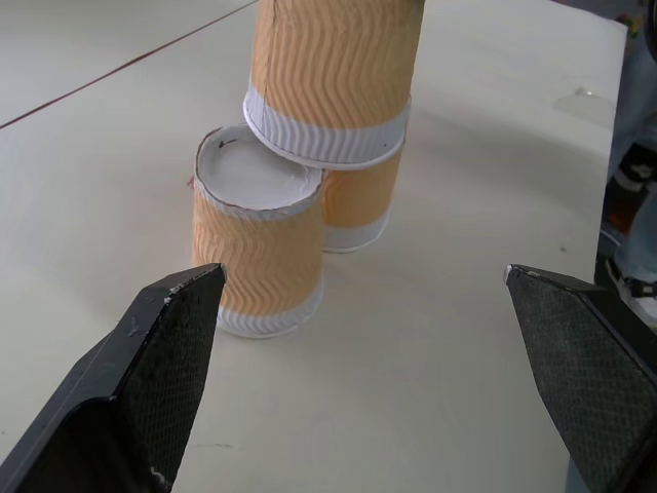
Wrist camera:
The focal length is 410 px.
Prompt: Does the surface at (418, 323) lie farther from the camera than the surface at (638, 354)? Answer yes or no.
Response: yes

Prompt: Compared with the surface at (534, 308), is the surface at (531, 190) farther from the camera? Answer yes or no.
Response: yes

Prompt: Okay, the surface at (98, 387) versus the surface at (300, 345): which one's closer to the camera?
Response: the surface at (98, 387)

Prompt: What depth does the camera see the surface at (563, 376) at?
Response: approximately 7.9 centimetres

